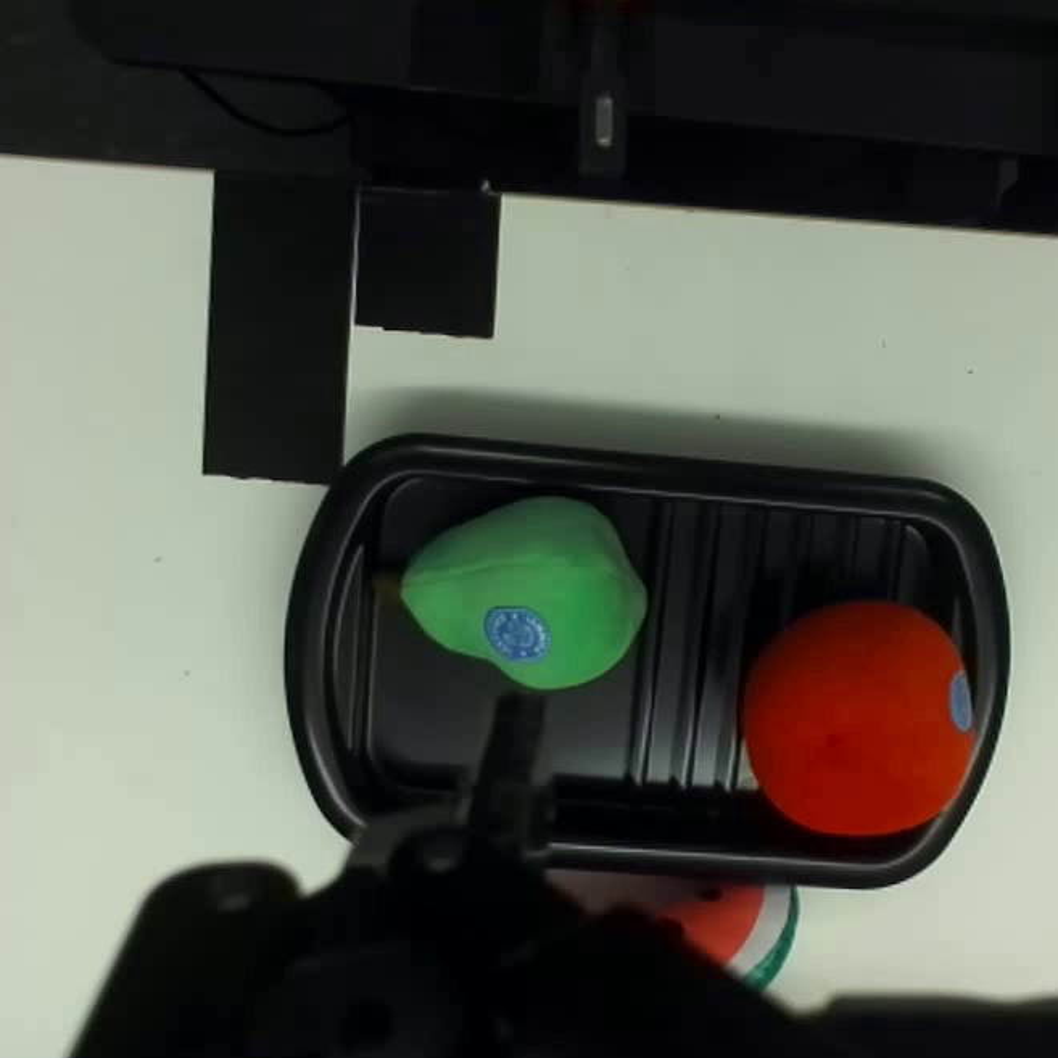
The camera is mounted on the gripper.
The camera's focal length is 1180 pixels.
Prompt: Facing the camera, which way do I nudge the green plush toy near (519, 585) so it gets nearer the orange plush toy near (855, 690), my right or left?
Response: Left

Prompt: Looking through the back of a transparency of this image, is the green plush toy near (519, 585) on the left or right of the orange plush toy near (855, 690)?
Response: Right

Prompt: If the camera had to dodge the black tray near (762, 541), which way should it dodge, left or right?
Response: Left

